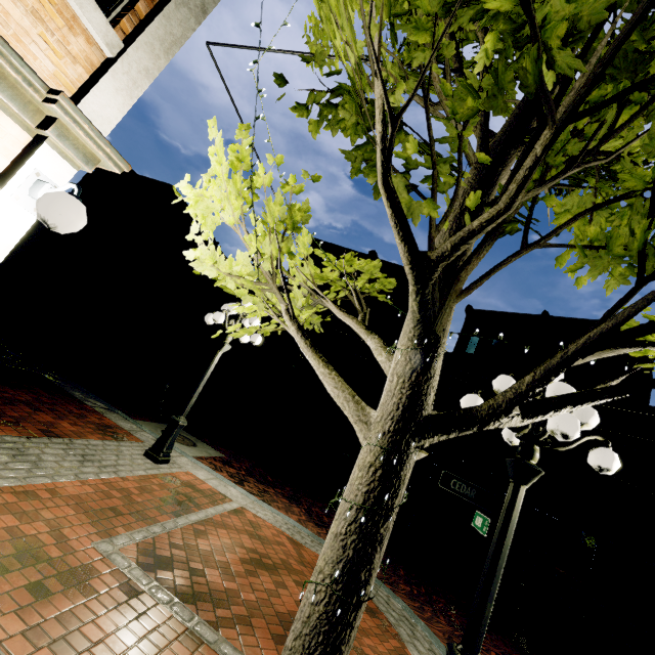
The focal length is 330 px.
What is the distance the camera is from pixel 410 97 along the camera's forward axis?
120 centimetres

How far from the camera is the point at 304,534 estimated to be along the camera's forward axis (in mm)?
6625

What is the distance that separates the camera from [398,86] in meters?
2.74

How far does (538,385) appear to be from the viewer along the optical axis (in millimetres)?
1467

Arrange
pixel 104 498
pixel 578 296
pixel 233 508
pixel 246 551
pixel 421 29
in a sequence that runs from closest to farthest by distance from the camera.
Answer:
pixel 421 29
pixel 104 498
pixel 246 551
pixel 233 508
pixel 578 296

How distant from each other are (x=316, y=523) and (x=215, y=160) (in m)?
8.20

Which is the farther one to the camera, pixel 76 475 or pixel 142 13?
pixel 76 475

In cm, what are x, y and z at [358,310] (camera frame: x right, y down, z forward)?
(29, -15, 301)

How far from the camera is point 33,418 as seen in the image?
5.61 m

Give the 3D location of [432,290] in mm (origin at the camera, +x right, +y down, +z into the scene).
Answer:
(616, -219, 1922)

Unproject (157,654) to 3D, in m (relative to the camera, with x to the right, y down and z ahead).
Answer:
(-1.33, 2.55, 2.56)

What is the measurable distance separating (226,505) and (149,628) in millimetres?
3328

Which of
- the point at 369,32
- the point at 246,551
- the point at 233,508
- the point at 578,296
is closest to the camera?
the point at 369,32

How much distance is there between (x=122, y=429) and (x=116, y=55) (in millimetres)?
6957

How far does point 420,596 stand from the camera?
6793 mm

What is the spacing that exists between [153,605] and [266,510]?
394cm

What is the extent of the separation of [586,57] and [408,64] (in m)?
2.05

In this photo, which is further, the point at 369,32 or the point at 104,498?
the point at 104,498

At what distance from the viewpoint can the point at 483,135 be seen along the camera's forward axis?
7.59 feet

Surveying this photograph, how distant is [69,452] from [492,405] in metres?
5.97

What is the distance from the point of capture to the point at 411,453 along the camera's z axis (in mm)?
1799

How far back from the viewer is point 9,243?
2674mm

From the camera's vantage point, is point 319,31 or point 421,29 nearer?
point 421,29
